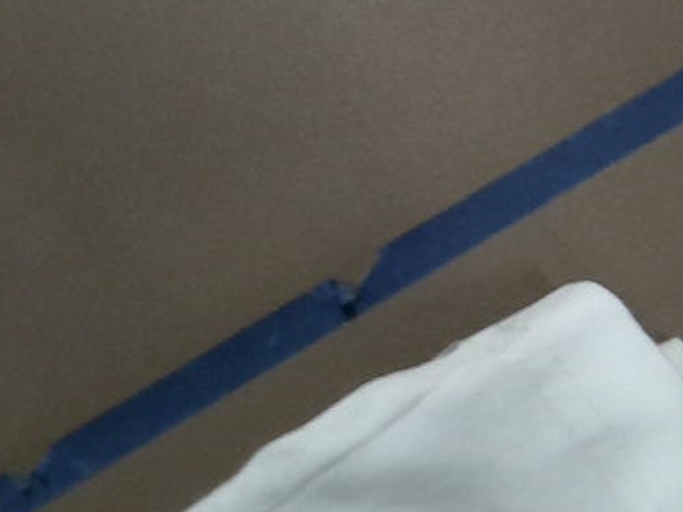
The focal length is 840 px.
Q: Would you say the surface at (574, 401) sits under 25 centimetres away from the camera? Format: JSON
A: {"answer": true}
Q: What's the range from the camera to the surface at (620, 429) (centimetres)? Format: JSON
A: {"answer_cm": 14.9}
Q: The surface at (294, 503) closer than the surface at (110, 297)? Format: JSON
A: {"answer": true}
Q: Estimate the distance that separates the surface at (574, 401) and the surface at (294, 503). Measure in centimetres. Format: JSON
A: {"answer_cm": 5.3}
Q: Calculate the distance from the surface at (110, 297) to the surface at (631, 257). Measure in centimetres. Format: JSON
A: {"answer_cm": 10.7}
Q: Estimate how far from the lens the surface at (286, 301) is. Measure in centimetres. Format: JSON
A: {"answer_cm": 17.4}
